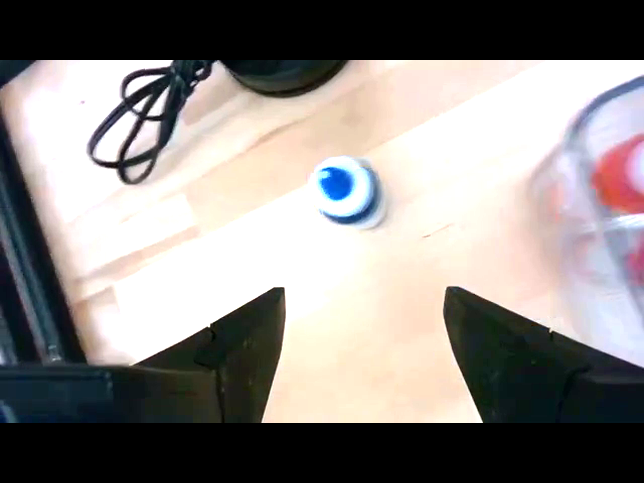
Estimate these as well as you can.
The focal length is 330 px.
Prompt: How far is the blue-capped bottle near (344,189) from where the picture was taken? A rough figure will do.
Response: 15 centimeters

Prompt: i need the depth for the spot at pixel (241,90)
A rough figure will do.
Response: 27 centimeters

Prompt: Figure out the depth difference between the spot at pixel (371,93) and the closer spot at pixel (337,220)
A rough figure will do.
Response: 7 centimeters

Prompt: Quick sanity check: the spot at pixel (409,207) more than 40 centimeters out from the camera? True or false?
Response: false

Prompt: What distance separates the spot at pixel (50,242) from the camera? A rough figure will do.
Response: 32 centimeters

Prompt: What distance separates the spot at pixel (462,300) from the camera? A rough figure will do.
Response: 9 centimeters

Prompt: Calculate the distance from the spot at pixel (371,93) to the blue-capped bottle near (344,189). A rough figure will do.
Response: 13 centimeters

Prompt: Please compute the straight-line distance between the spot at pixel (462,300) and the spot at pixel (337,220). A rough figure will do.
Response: 9 centimeters

